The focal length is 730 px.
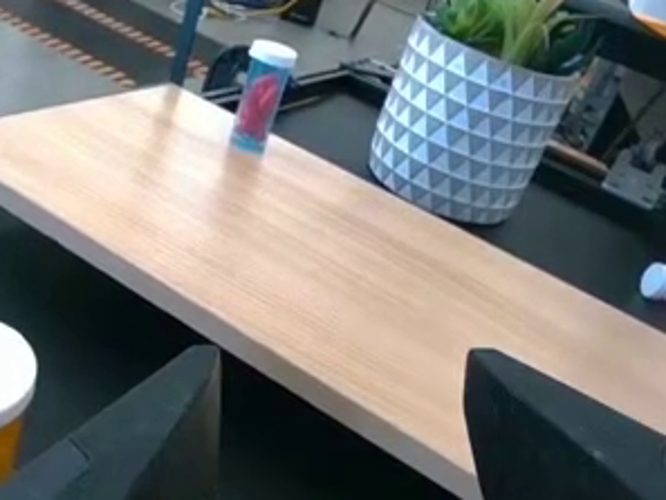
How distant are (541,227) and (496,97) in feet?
0.531

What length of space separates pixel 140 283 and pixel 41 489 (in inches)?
10.08

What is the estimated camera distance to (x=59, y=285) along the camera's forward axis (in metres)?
0.368

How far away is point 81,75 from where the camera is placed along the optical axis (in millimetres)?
2062

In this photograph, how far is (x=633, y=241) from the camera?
26.94 inches

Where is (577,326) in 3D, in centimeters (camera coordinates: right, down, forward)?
(12.5, 3.9, 38.4)

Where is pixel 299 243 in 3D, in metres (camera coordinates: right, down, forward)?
(-0.018, -0.003, 0.367)

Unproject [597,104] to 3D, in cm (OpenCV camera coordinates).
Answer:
(28.7, -16.0, 81.6)

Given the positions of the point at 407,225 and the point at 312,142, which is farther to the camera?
the point at 312,142

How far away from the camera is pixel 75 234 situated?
0.320 m

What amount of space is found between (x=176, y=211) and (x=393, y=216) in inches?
5.05

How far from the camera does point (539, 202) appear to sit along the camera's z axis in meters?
0.691

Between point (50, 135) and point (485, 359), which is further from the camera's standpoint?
point (50, 135)

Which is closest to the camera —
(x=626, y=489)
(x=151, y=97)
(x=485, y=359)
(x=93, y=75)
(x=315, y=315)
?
(x=626, y=489)

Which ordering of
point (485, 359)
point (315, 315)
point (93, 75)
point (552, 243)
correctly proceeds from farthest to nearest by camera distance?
1. point (93, 75)
2. point (552, 243)
3. point (315, 315)
4. point (485, 359)

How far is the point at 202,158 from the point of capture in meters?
0.412

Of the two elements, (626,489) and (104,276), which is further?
(104,276)

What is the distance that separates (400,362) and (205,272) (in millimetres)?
95

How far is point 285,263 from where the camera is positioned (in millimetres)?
349

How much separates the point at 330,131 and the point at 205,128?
9.89 inches

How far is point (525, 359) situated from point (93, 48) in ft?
7.136

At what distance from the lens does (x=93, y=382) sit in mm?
322

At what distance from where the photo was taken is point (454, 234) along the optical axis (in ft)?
1.397
